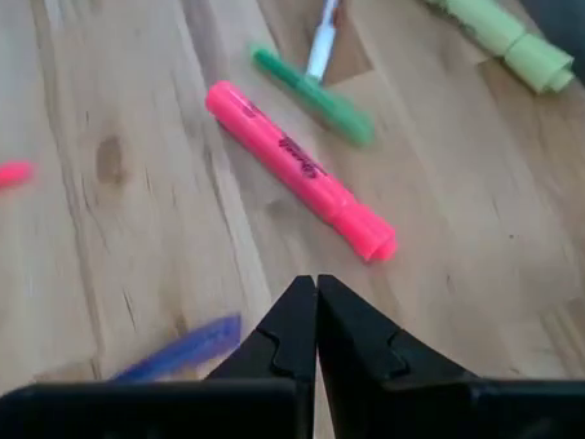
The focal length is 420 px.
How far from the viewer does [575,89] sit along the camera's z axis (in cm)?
19.9

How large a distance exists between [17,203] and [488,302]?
0.829 ft

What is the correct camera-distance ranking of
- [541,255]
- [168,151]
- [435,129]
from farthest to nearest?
[168,151]
[435,129]
[541,255]

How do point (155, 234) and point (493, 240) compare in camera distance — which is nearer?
point (493, 240)

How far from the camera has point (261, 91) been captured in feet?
0.746

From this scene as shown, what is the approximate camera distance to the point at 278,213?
0.207m

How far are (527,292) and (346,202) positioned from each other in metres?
0.085

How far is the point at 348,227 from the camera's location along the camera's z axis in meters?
0.193

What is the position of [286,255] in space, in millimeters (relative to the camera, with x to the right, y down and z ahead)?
(-3, 17, 201)

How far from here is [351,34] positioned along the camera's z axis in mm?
227

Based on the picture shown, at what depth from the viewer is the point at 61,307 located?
21.3 cm

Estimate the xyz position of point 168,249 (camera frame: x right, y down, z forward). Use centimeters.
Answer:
(-6.3, 1.5, 21.2)

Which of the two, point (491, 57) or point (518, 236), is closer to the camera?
point (518, 236)

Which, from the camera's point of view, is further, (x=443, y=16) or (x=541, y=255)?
(x=443, y=16)

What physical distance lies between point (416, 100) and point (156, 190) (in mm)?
142

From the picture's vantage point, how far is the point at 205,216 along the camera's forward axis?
213 mm

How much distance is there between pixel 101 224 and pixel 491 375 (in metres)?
0.201

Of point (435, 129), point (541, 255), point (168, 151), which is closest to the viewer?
point (541, 255)

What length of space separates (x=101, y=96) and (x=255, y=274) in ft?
0.478

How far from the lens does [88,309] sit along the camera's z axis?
0.210 m

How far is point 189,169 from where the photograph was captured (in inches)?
8.74

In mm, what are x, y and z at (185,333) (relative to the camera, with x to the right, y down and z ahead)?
(-52, 55, 198)

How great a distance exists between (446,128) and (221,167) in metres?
0.114
